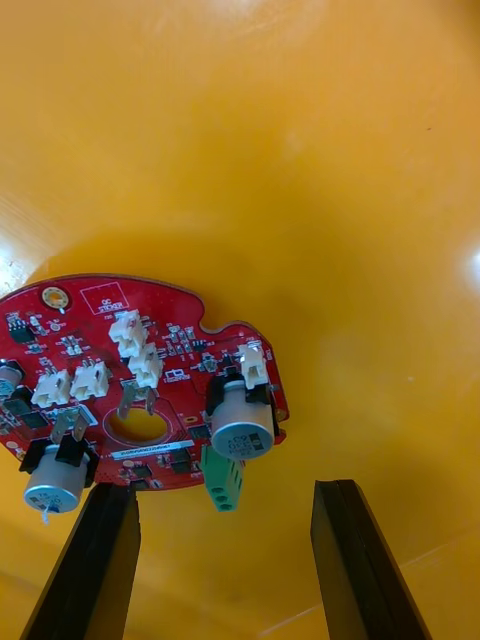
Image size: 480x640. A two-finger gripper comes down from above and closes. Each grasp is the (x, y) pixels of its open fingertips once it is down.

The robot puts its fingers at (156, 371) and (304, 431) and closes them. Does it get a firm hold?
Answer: Yes

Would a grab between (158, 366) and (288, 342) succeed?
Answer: No

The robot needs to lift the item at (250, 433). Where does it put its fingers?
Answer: [[180, 405], [299, 385]]

